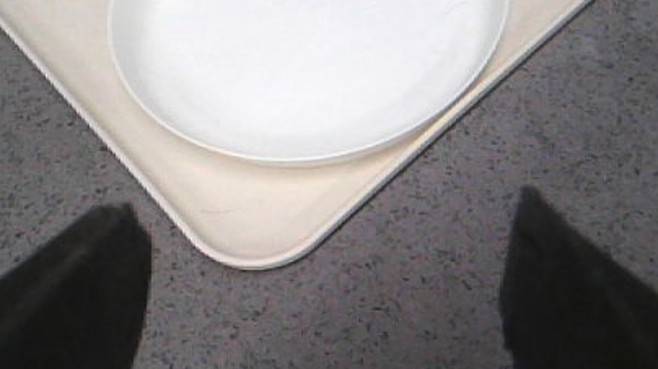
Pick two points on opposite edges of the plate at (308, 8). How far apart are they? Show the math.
Real size ≈ 18.1 cm
Opposite edges: (111, 9), (507, 9)
Size in pixels = 507 - 111 = 396 px
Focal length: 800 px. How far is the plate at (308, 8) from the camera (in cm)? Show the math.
Depth = focal length × real size / size in pixels = 800 × 18.1 / 396 = 36.6 cm
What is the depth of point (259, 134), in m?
0.340
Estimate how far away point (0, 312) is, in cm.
8.2
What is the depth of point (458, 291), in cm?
29.8
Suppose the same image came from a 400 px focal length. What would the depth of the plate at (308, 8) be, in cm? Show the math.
Depth = focal length × real size / size in pixels = 400 × 18.1 / 396 = 18.3 cm
